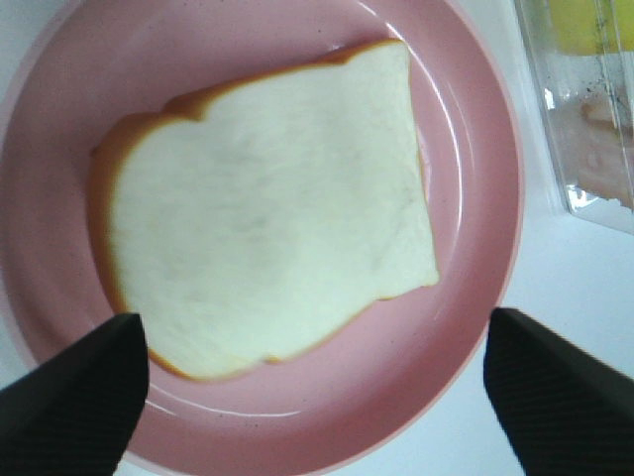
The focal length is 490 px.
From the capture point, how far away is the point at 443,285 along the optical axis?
0.243m

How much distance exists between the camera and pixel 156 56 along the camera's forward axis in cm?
17.4

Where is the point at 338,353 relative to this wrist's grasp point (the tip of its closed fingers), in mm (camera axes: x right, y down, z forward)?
(11, 32, 108)

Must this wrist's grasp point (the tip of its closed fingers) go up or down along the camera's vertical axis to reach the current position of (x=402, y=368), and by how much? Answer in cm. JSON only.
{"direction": "down", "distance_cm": 4.1}

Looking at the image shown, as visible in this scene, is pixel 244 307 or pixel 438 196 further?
pixel 438 196

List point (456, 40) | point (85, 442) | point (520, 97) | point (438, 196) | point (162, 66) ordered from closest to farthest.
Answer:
point (85, 442), point (162, 66), point (456, 40), point (438, 196), point (520, 97)

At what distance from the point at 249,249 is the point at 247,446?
0.088m

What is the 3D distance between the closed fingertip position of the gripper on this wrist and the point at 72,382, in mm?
55

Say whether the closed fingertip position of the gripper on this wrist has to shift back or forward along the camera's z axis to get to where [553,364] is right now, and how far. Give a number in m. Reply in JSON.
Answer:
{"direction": "back", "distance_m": 0.029}

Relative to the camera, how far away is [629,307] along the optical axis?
12.84 inches

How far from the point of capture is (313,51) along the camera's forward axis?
19.9 cm

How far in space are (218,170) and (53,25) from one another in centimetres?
6.3

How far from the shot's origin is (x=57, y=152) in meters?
0.163

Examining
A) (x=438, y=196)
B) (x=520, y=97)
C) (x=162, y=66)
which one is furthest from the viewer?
(x=520, y=97)

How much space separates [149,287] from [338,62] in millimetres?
106

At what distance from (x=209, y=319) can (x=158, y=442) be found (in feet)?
0.174

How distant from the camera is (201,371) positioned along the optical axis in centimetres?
17.8

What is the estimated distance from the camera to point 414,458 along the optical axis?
267 mm

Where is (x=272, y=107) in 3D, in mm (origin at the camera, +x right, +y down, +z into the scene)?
(-15, -39, 174)

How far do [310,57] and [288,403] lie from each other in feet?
0.494

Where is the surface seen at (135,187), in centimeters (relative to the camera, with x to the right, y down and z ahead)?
(-6.0, -0.9, 16.3)

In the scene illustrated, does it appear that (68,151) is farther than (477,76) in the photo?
No

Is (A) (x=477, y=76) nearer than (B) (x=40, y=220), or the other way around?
(B) (x=40, y=220)

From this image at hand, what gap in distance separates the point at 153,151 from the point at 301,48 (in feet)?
0.245

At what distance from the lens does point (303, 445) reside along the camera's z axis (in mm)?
211

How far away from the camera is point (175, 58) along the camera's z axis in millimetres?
177

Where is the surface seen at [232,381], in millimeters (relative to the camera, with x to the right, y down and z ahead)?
(-35, 70, 208)
